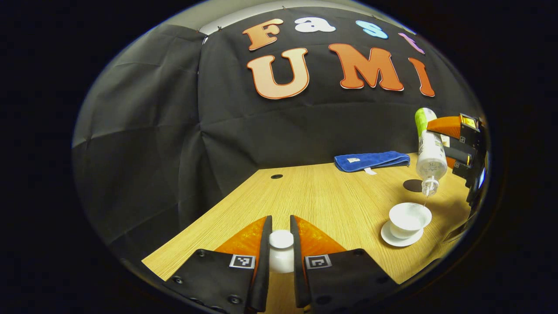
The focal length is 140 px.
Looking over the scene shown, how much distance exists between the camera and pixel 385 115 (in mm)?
531

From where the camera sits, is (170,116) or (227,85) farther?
(227,85)

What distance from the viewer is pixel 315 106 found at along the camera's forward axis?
625 millimetres

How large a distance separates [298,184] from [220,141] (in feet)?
1.685

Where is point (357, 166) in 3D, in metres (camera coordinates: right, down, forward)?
(0.342, 0.047, 0.543)

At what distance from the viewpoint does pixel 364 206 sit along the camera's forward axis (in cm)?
28.9

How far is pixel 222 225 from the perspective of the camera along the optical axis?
297mm

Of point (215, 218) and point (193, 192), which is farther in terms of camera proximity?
point (193, 192)

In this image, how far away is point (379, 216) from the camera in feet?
0.748

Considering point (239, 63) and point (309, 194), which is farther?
point (239, 63)

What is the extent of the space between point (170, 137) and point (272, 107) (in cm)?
52.5

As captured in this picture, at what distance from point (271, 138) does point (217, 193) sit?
1.669ft

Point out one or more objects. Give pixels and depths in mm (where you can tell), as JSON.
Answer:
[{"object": "open white teacup", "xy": [409, 219]}, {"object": "clear plastic water bottle", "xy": [429, 150]}, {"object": "white lid", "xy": [281, 250], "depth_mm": 89}, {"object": "dark round coaster", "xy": [412, 185]}]

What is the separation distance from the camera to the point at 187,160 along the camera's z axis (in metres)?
0.587

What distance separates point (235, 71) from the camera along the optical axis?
0.627 meters

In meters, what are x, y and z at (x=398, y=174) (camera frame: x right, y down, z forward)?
(0.462, 0.072, 0.387)

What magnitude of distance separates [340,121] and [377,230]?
57.1cm

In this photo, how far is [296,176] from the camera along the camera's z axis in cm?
62.1
